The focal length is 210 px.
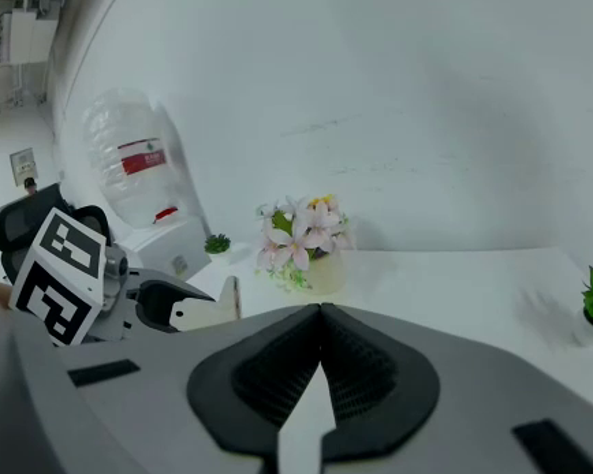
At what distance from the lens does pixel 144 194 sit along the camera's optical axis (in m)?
0.645

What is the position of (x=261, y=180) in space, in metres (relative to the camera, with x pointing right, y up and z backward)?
(-0.104, 0.161, -0.586)

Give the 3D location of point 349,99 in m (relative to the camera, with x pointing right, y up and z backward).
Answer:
(0.110, 0.297, -0.374)

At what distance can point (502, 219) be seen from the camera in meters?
0.331

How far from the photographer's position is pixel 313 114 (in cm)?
42.6

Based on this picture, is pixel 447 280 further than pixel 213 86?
No

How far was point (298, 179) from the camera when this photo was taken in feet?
1.729

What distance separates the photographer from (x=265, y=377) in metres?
0.075

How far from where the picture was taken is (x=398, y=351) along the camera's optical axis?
0.068 meters

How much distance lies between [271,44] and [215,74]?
0.210m

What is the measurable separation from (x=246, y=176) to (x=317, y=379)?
1.772 feet

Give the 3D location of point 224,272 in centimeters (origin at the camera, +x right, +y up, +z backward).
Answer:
(-18.9, -9.6, -54.5)

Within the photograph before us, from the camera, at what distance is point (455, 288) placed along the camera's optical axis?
1.010ft

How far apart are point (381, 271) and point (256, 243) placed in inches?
15.31

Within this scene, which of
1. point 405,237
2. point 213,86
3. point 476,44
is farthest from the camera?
point 213,86

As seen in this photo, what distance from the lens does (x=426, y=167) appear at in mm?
369

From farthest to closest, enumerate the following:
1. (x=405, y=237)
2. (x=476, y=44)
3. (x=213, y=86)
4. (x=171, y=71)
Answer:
(x=171, y=71) → (x=213, y=86) → (x=405, y=237) → (x=476, y=44)

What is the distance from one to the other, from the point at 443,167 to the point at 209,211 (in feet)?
2.512

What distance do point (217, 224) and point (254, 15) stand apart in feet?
2.280

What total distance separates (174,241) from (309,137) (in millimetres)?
597

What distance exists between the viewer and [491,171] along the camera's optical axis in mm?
304

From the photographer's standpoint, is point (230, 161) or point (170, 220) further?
point (170, 220)

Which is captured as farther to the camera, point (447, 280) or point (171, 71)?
point (171, 71)
